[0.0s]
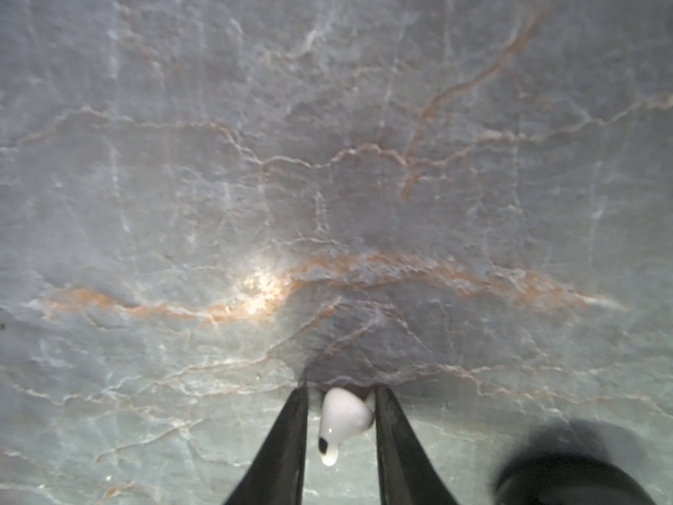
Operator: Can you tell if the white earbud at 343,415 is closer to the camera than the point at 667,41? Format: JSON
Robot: {"result": false}
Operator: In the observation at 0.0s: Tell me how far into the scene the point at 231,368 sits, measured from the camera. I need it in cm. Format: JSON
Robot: {"result_cm": 9.8}
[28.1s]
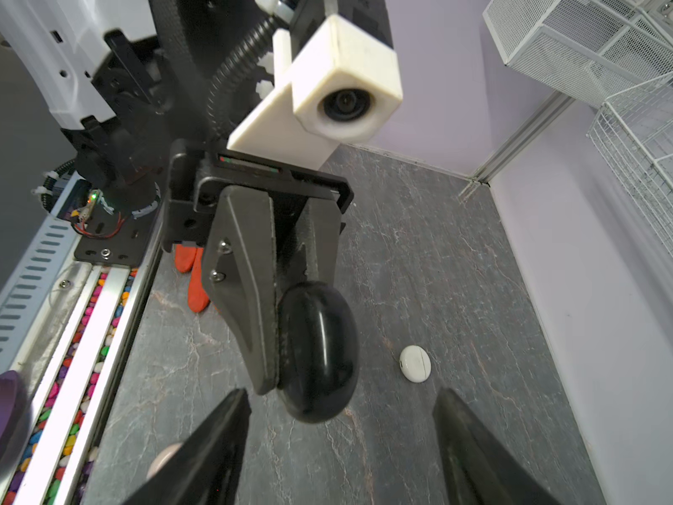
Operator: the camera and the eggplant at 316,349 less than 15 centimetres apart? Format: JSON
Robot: {"result": true}
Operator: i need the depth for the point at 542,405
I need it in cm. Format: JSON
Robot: {"result_cm": 49.5}
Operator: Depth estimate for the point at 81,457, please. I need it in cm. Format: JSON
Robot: {"result_cm": 28.9}
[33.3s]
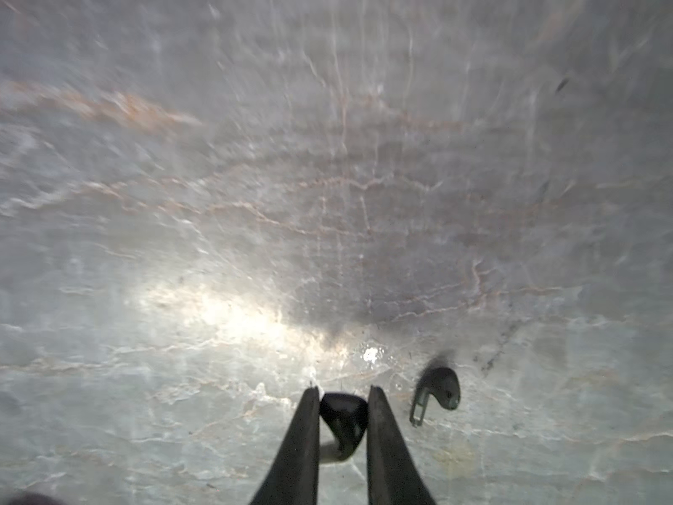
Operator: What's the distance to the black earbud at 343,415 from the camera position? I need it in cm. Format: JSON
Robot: {"result_cm": 8.9}
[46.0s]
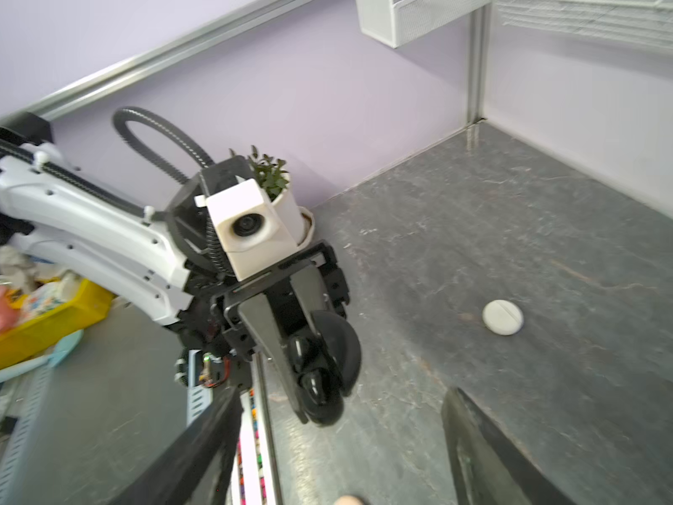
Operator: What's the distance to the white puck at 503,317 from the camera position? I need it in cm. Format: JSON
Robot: {"result_cm": 41.2}
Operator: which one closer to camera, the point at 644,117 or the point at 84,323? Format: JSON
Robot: {"result": "point at 644,117"}
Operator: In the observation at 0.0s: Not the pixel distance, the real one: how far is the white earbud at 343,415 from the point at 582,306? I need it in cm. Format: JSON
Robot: {"result_cm": 7.8}
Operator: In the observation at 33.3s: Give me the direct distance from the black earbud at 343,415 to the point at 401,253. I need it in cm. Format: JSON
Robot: {"result_cm": 6.3}
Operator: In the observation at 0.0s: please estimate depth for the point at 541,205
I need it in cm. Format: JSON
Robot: {"result_cm": 7.2}
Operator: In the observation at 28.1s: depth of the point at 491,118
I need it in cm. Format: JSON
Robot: {"result_cm": 66.8}
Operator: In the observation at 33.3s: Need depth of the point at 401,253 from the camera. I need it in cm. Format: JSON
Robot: {"result_cm": 12.1}
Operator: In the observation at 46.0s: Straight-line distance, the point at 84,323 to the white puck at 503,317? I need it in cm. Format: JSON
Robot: {"result_cm": 88.4}
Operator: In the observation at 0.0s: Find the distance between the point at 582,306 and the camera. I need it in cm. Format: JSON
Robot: {"result_cm": 8.1}
